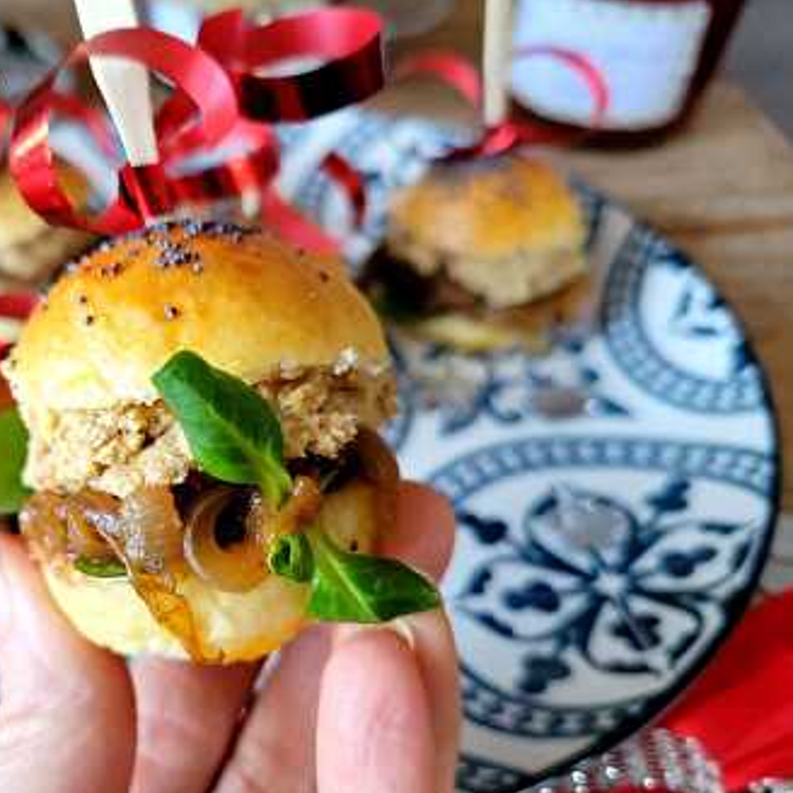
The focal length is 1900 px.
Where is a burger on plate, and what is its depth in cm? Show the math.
Location: (201, 446)
Opposite edges: (139, 233), (269, 649)
Size in the image = √((269 − 139)² + (649 − 233)²) = 436 px
Real size ≈ 6.8 cm
Depth = focal length × real size ÷ size in the image = 1900 × 6.8 ÷ 436 = 29.6 cm
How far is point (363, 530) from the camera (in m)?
0.304
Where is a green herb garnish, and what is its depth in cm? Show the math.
Location: (262, 462)
Opposite edges: (168, 361), (388, 620)
Size in the image = √((388 − 168)² + (620 − 361)²) = 340 px
Real size ≈ 4.9 cm
Depth = focal length × real size ÷ size in the image = 1900 × 4.9 ÷ 340 = 27.4 cm
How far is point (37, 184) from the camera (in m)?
0.325
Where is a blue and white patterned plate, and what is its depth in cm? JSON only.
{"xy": [506, 438], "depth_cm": 41.1}
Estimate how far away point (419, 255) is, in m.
0.434
